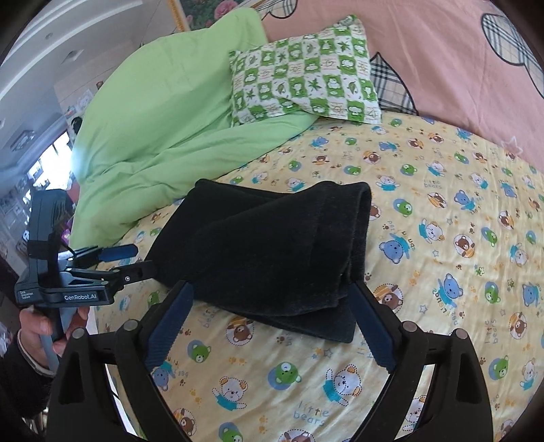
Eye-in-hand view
Operator: Estimate how far from the lens the spot at pixel x=249, y=340 is. Answer in mm. Leave out the unit.
Robot: 177
Operator: With the spot at pixel x=278, y=79 as zero, what's the depth of the spot at pixel x=122, y=177, in mm? Leave out the unit.
Robot: 67
Operator: Does the spot at pixel x=247, y=171 or the spot at pixel x=424, y=290 sit farther from the camera?
Robot: spot at pixel x=247, y=171
Operator: From the camera, how far is the spot at pixel x=275, y=244, in mm? Leave out the unit.
Robot: 173
Operator: What's the depth of the spot at pixel x=150, y=159 in this frame, in mm? Leave out the unit.
Robot: 454
